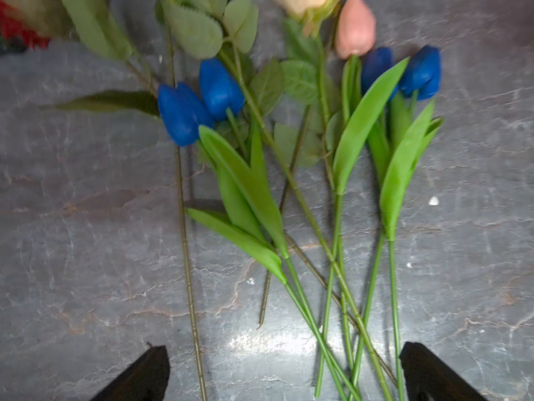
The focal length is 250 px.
How far should the end effector advance along its axis to be level with the loose flowers located at (337, 213)?

0.138 meters.

What side-to-side motion aligns the claw with the loose flowers located at (337, 213)?

Right: 0.047 meters.

